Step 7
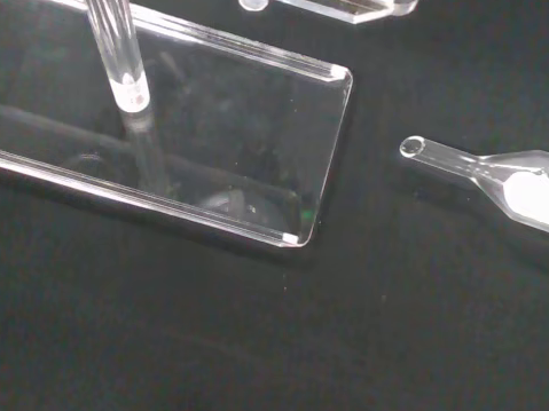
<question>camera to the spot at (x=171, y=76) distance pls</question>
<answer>~34.6 centimetres.</answer>
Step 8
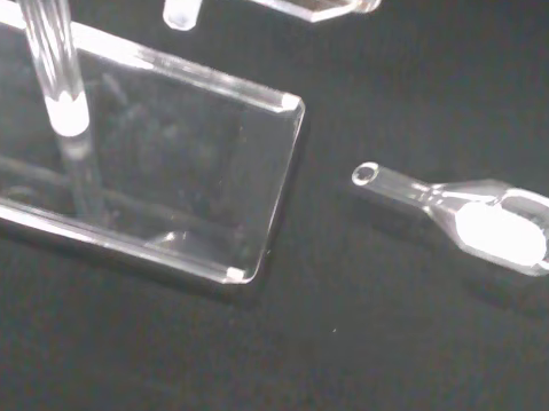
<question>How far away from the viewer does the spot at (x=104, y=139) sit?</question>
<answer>~32.1 centimetres.</answer>
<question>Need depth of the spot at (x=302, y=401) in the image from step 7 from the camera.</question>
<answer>~30.7 centimetres.</answer>
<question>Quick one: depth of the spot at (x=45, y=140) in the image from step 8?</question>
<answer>~31.7 centimetres.</answer>
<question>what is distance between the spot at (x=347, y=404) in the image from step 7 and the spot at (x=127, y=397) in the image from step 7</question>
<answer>~9.5 centimetres.</answer>
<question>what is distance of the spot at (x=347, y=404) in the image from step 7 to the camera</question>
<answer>~30.8 centimetres.</answer>
